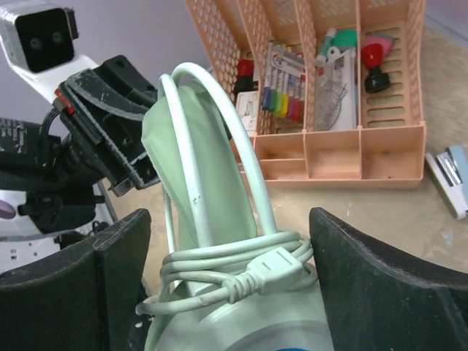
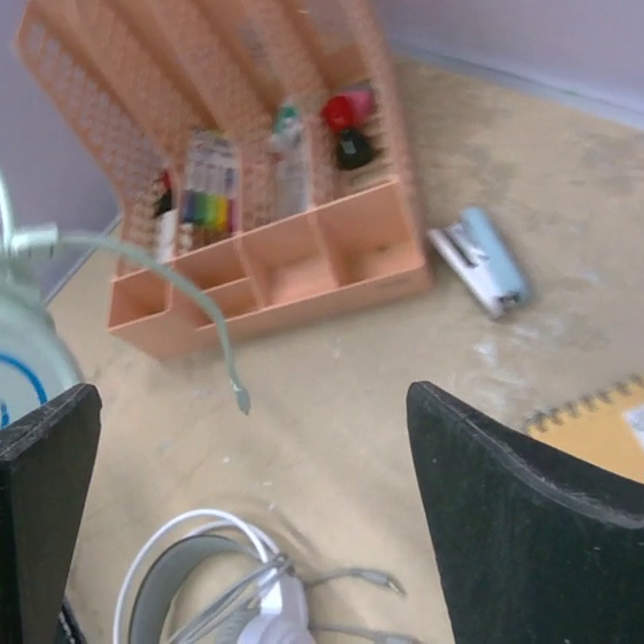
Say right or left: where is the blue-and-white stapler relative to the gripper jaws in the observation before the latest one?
right

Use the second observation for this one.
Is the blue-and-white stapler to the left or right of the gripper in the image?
right

